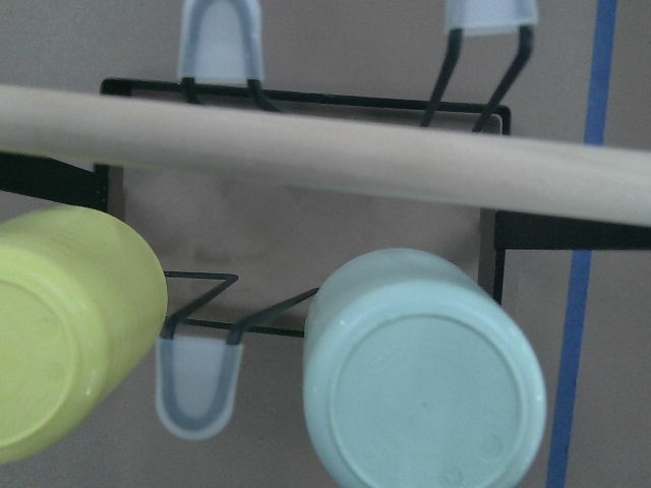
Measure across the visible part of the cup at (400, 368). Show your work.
Real size ≈ 5.5 cm
Edge pixels: (304, 368), (539, 368)
Size in pixels = 539 − 304 = 235 px
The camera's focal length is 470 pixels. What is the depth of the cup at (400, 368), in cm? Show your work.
Depth = focal length × real size ÷ size in pixels = 470 × 5.5 ÷ 235 = 11.0 cm
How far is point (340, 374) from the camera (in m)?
0.110
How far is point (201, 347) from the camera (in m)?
0.113
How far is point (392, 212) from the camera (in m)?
0.265
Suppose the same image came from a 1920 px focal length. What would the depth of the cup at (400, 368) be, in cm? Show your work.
Depth = focal length × real size ÷ size in pixels = 1920 × 5.5 ÷ 235 = 44.9 cm
